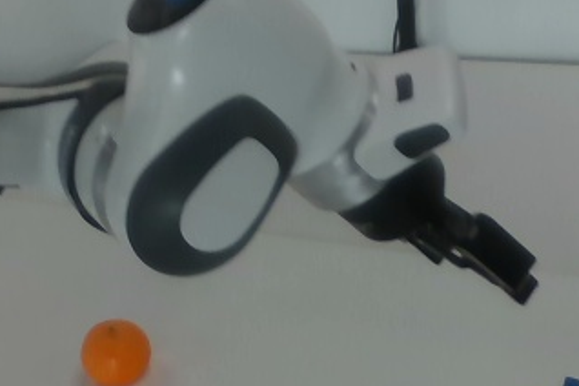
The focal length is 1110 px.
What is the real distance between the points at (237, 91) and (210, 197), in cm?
6.1
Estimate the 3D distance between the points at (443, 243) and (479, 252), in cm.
4.0
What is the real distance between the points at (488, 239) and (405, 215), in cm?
5.7
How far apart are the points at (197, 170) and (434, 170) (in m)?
0.19
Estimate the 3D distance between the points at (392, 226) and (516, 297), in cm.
12.2
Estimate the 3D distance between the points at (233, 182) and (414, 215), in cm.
15.9
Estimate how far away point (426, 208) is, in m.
0.73
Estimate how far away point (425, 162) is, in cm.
72.1
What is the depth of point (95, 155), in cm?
64.7
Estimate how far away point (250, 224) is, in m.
0.64
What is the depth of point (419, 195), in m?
0.72
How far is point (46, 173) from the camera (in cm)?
70.2
